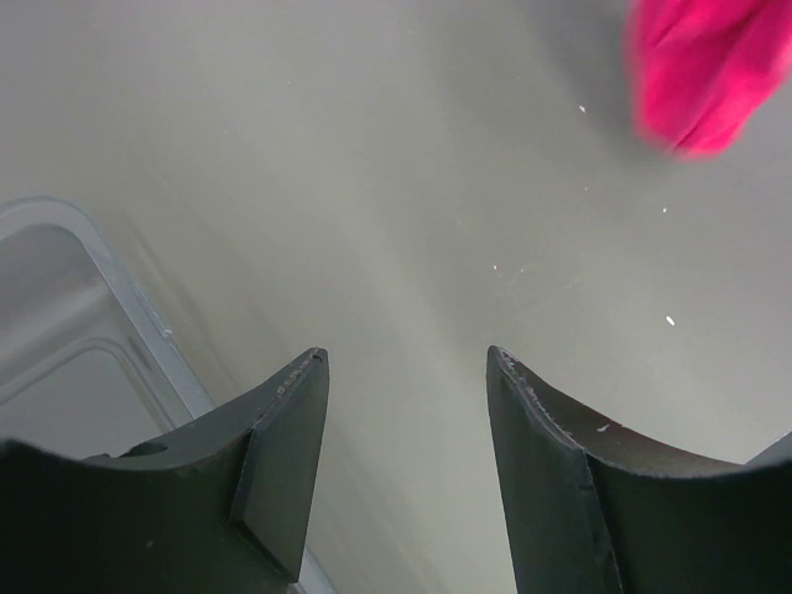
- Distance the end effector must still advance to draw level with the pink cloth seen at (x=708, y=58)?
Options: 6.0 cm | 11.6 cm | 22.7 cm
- 22.7 cm
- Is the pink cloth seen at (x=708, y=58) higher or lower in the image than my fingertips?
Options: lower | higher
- higher
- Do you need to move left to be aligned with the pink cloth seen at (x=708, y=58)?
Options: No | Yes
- No
